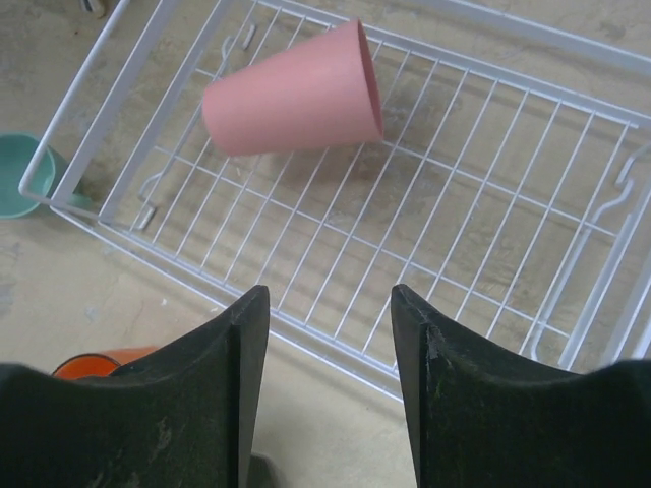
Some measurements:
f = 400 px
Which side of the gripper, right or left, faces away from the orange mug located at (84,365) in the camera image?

right

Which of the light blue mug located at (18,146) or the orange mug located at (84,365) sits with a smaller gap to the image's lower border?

the orange mug

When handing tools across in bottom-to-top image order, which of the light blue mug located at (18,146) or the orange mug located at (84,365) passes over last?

the light blue mug

